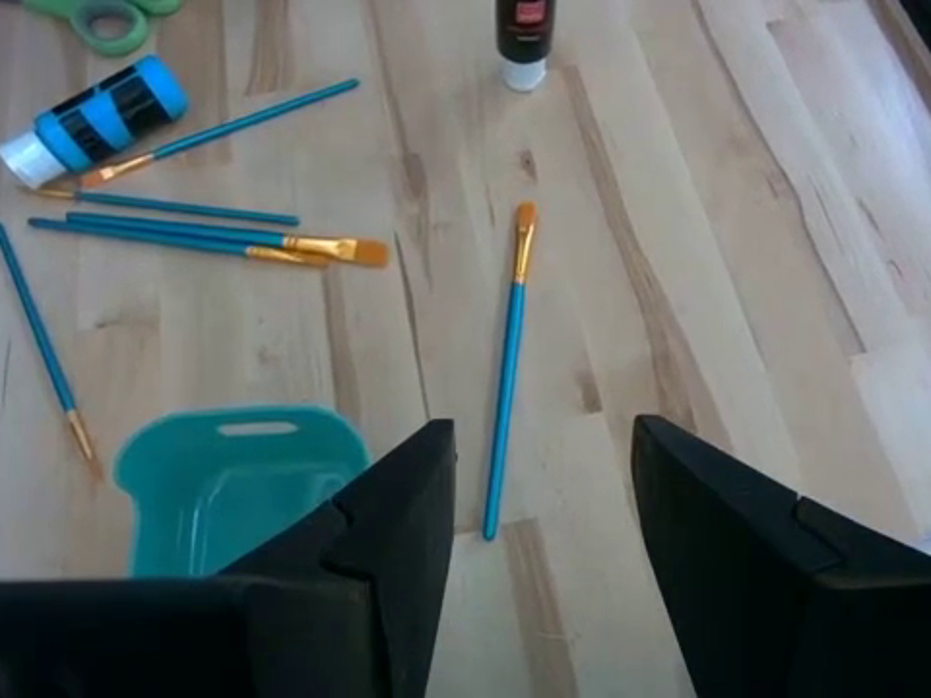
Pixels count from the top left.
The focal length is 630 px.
To make space for a caption beside the blue-handled brush at (528, 214), away from the blue paint tube at (105, 117), should the image be padded on the left or right edge?
=> right
Viewing this photo upside down, on which side of the blue paint tube at (105, 117) does the blue-handled brush at (528, 214) appear: right or left?
=> left
